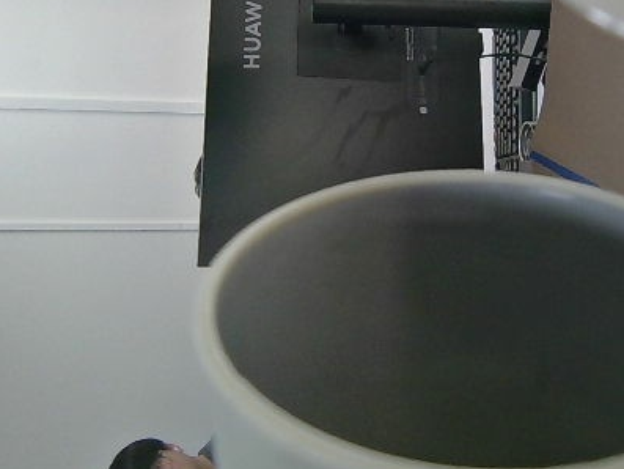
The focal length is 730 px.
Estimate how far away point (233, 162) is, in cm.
78.7
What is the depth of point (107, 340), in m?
2.633
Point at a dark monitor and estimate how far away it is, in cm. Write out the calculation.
Location: (316, 106)
Opposite edges: (210, 44), (477, 57)
Size in the image = sqrt((477 - 210)^2 + (57 - 44)^2) = 267 px
Actual size: about 31.1 cm
Distance = focal length * actual size / size in the image = 730 * 31.1 / 267 = 85.0 cm
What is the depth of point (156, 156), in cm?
257.6
